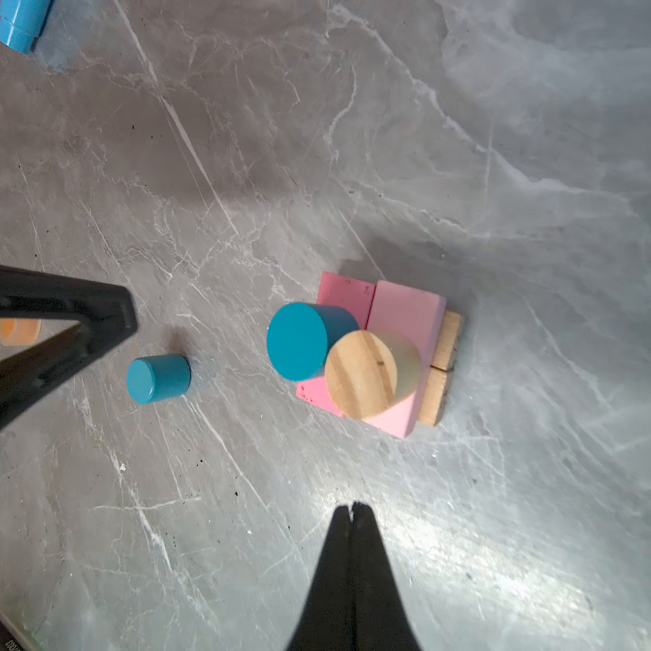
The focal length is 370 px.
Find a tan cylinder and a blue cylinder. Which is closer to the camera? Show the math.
Tan cylinder: at (368, 375), depth ≈ 13.1 cm
Blue cylinder: at (157, 378), depth ≈ 23.7 cm
Compare the depths: 13.1 < 23.7
Closer: tan cylinder
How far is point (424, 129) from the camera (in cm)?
18.6
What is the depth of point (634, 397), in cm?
14.4
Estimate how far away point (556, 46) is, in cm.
16.0
